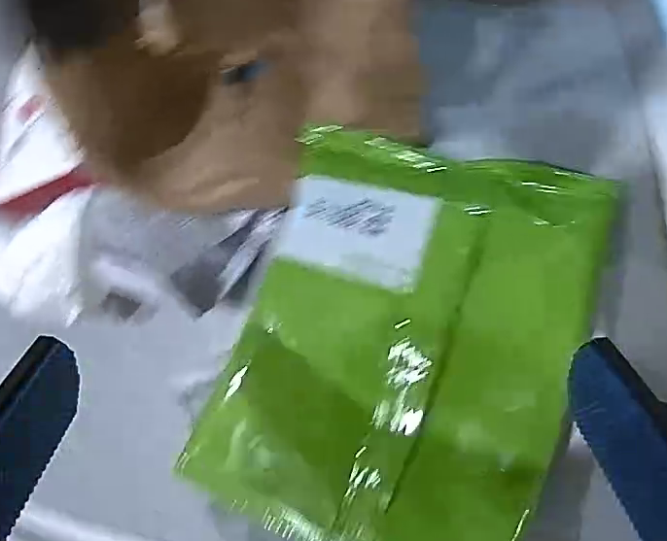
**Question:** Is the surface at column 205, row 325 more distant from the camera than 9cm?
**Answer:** yes

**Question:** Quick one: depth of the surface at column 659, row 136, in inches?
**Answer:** 5in

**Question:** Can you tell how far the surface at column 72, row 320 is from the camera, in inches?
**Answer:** 9in

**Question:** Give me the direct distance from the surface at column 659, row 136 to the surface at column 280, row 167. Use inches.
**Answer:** 4in

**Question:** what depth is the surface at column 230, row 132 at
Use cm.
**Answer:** 17cm

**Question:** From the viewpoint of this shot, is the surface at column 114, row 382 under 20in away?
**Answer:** yes

